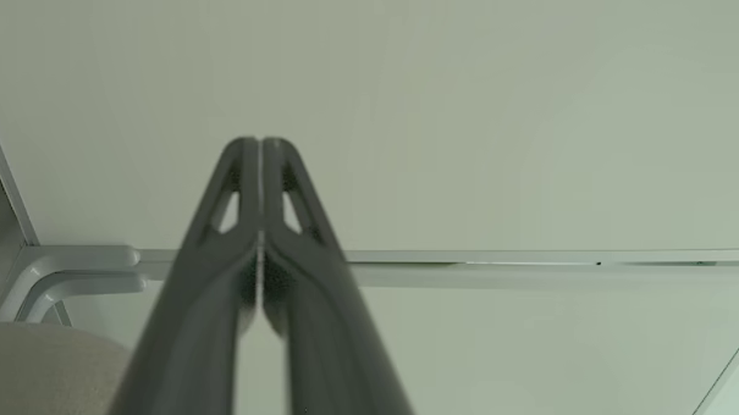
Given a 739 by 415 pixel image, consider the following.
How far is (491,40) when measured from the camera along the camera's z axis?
70.3 cm

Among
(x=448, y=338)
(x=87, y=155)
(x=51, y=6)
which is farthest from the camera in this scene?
(x=448, y=338)

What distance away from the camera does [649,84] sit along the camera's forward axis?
748mm

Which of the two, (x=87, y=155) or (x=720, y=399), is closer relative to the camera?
(x=87, y=155)

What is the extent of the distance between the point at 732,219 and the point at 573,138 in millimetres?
260

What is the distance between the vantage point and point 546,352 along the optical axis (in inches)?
39.09

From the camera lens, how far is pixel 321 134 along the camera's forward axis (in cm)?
75.3

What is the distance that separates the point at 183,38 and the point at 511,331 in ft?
2.110

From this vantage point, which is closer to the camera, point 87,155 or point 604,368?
point 87,155

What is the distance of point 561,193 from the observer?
83.4 centimetres

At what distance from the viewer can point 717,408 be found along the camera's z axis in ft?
3.602

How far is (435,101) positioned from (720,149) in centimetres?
35.3

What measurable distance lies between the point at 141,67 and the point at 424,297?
1.688ft

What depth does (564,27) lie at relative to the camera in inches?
27.53

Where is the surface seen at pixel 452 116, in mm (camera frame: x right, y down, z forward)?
(99, -113, 756)

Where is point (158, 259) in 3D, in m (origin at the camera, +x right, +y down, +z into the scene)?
(-0.305, 0.077, 0.834)

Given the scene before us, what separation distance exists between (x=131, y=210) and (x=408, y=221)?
0.385 meters

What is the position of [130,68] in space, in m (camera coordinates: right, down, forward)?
(-0.286, -0.169, 0.671)

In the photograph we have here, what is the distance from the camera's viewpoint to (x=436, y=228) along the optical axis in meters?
0.856

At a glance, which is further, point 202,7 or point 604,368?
point 604,368

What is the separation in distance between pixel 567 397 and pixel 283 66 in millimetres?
724

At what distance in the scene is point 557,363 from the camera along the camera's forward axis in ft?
3.304

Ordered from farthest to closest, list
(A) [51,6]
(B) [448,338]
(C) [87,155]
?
1. (B) [448,338]
2. (C) [87,155]
3. (A) [51,6]
